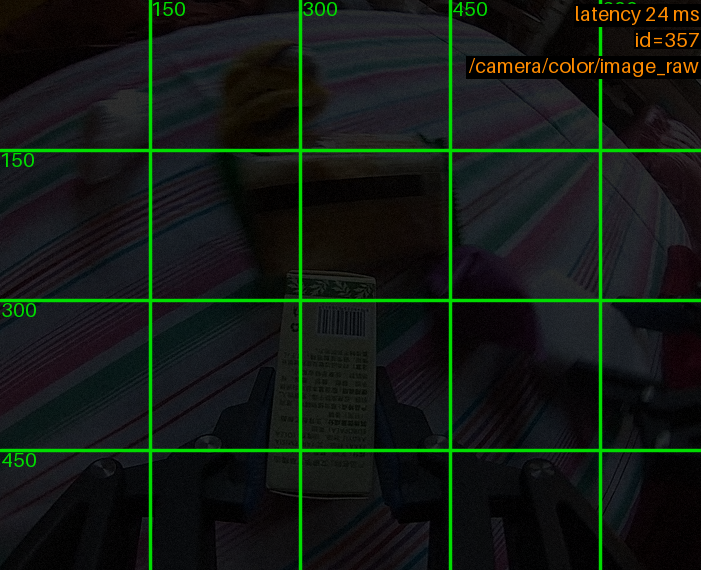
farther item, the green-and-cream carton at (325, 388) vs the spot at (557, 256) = the spot at (557, 256)
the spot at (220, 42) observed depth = 244 mm
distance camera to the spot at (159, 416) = 111 mm
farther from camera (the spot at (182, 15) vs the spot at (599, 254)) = the spot at (182, 15)
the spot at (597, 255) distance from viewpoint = 227 mm
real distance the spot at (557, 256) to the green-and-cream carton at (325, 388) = 192 mm
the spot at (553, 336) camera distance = 151 mm
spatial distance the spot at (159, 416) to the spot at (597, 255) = 296 mm
